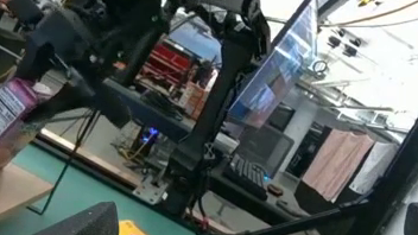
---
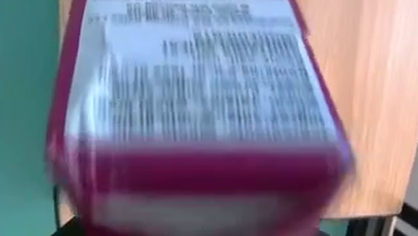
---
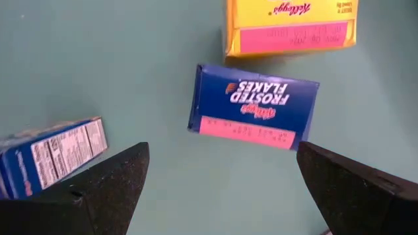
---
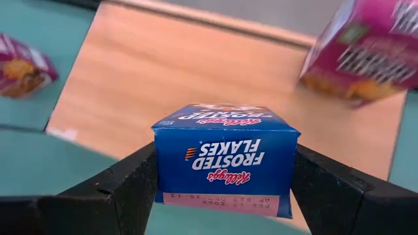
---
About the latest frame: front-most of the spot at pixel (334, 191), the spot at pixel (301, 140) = the spot at pixel (334, 191)
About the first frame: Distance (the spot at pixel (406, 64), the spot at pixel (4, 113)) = 183.1 inches
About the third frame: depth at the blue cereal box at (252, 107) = 4.9 inches
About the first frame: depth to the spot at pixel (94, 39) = 16.7 inches
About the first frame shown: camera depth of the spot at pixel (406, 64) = 170.3 inches
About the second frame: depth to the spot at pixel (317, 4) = 8.5 inches
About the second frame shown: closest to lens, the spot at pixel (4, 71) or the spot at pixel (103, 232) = the spot at pixel (103, 232)
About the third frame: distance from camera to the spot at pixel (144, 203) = 10.6 inches
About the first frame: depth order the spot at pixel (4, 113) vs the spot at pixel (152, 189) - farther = the spot at pixel (152, 189)
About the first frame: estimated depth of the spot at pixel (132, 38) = 18.7 inches
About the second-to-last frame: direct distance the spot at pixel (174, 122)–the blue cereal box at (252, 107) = 5.6 inches
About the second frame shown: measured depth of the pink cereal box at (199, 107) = 2.4 inches
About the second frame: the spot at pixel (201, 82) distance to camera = 2.5 inches
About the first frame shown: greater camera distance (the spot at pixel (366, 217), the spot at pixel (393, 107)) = the spot at pixel (393, 107)
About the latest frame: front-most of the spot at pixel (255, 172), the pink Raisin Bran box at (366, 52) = the spot at pixel (255, 172)
